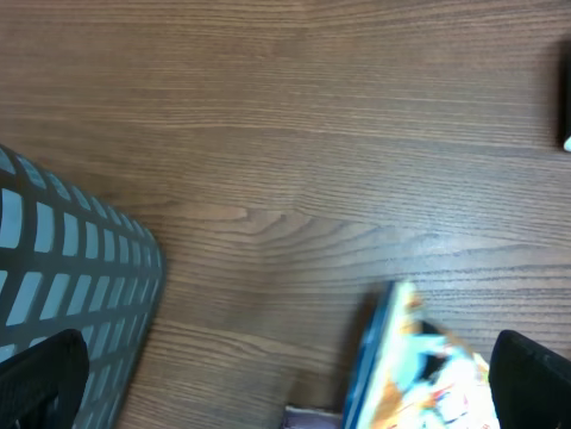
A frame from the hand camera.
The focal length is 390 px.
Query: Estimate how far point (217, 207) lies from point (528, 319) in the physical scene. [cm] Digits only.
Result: 31.2
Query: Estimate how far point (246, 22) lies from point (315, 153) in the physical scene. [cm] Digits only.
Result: 17.9
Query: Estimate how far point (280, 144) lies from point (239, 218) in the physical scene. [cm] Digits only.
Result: 8.8
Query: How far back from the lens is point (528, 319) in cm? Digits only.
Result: 34.3
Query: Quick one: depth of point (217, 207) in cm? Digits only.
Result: 40.4
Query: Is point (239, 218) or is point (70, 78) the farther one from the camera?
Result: point (70, 78)
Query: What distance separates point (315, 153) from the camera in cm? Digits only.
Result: 40.0
